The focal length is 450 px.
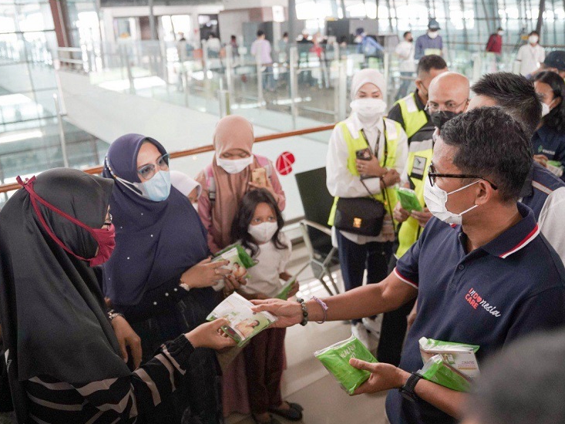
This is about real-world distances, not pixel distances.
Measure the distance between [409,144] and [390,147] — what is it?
254 mm

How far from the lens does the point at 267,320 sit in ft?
5.46

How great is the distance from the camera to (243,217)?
2.42 meters

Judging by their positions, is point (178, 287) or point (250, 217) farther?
point (250, 217)

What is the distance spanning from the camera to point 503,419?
451 millimetres

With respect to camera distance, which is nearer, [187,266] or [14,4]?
[187,266]

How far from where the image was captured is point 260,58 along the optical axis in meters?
10.6

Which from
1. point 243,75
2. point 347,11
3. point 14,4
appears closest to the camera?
point 243,75

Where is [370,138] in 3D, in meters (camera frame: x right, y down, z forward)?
(0.57, -0.48, 2.94)

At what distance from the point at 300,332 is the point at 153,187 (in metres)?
1.78

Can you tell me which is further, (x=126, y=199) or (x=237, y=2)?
(x=237, y=2)

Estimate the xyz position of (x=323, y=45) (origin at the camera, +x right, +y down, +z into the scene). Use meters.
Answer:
(0.82, -3.33, 9.03)

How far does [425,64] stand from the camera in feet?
10.9

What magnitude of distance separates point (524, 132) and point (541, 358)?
95cm

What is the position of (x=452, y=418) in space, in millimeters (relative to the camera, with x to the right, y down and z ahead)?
(493, 597, 1304)

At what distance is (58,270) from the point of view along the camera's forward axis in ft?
4.25

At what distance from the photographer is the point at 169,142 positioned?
741 cm

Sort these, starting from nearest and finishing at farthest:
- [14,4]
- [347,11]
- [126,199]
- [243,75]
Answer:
[126,199]
[243,75]
[14,4]
[347,11]

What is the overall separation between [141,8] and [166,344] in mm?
22378

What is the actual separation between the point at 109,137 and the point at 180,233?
8.94 m

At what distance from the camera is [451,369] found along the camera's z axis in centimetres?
124

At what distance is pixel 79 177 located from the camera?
1422 millimetres

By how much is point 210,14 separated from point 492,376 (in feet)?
85.6
